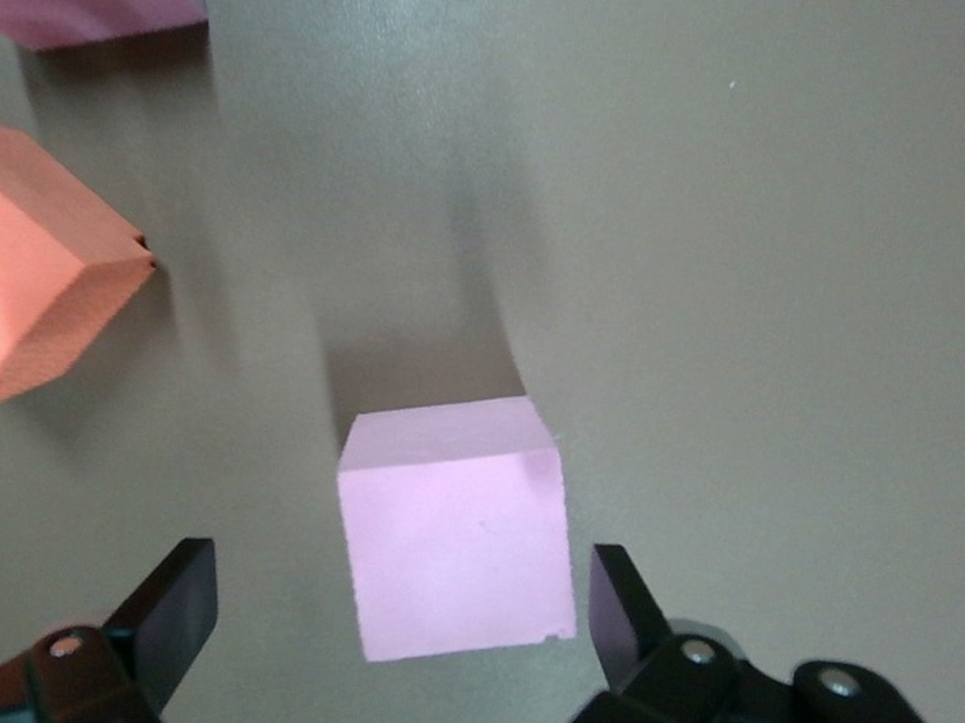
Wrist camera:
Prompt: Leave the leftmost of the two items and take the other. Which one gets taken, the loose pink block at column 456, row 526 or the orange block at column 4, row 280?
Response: the loose pink block

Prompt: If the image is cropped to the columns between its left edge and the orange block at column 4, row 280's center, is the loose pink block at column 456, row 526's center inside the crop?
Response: no

